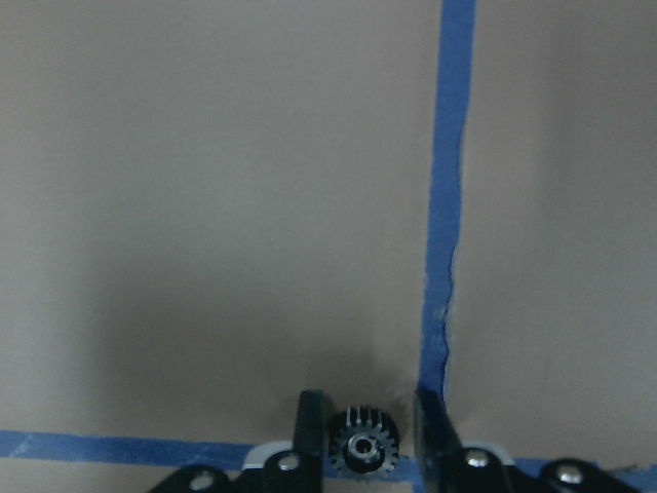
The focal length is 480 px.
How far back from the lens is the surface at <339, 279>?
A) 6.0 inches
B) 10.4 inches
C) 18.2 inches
A
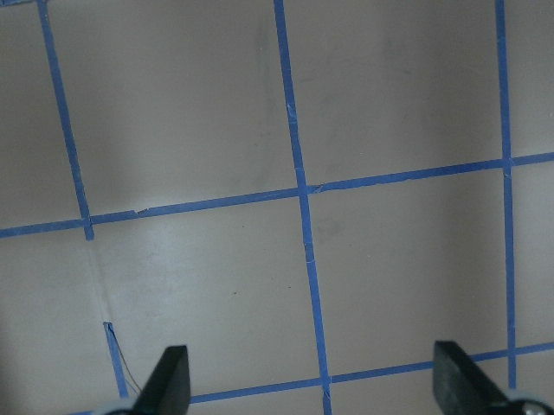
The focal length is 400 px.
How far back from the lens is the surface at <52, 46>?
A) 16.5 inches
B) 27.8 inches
A
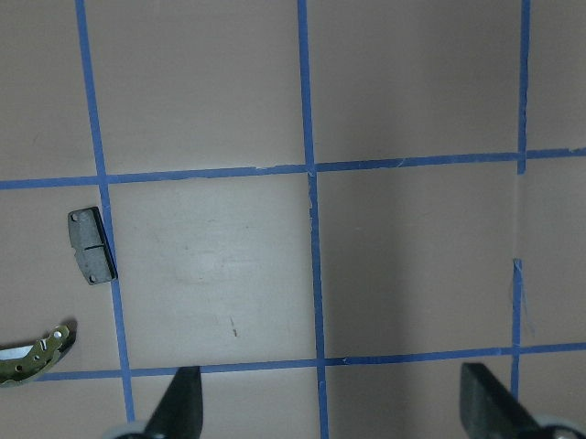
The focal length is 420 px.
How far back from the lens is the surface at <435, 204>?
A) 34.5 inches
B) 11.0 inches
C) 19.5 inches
C
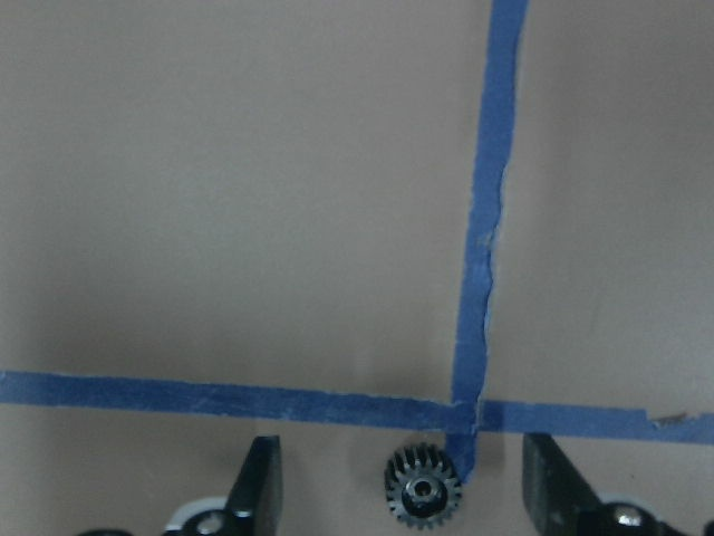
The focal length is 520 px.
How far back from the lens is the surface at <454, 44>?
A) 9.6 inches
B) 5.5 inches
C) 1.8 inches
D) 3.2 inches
B
